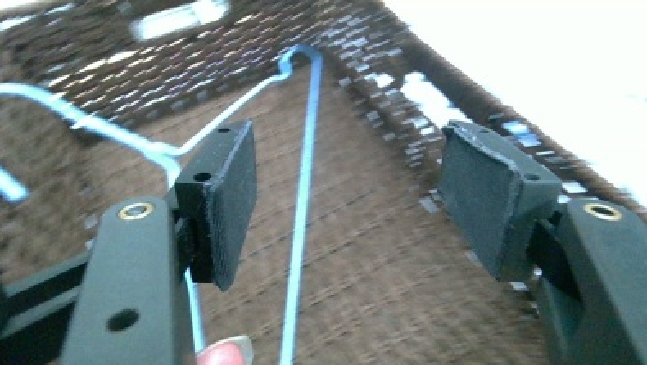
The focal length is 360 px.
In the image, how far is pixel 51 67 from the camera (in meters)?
0.27

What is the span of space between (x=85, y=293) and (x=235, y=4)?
311 mm

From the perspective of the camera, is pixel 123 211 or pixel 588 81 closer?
pixel 123 211

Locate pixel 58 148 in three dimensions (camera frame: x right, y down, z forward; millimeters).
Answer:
(-196, -25, 262)

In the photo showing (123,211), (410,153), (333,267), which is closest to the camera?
(123,211)

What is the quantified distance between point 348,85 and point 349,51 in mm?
35

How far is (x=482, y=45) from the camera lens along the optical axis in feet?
1.36

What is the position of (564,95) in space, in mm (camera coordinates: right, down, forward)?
(253, -91, 368)

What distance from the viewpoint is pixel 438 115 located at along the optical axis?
25.1cm

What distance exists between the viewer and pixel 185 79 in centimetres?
34.0

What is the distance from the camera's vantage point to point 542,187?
0.08 m

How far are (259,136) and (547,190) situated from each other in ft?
0.90

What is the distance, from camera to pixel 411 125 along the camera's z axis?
277mm

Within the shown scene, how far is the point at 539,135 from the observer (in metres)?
0.19

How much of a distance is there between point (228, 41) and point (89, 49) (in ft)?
0.38

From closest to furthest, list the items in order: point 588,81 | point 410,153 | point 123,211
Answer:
point 123,211 → point 410,153 → point 588,81

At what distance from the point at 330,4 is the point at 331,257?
22.7 centimetres

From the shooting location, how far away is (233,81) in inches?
14.38

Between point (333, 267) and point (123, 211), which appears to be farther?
point (333, 267)

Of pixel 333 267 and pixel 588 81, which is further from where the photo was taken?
pixel 588 81

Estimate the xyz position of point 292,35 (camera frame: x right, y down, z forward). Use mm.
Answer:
(-32, -152, 365)

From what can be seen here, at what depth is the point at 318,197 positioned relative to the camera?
29.2cm

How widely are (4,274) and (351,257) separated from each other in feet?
0.63
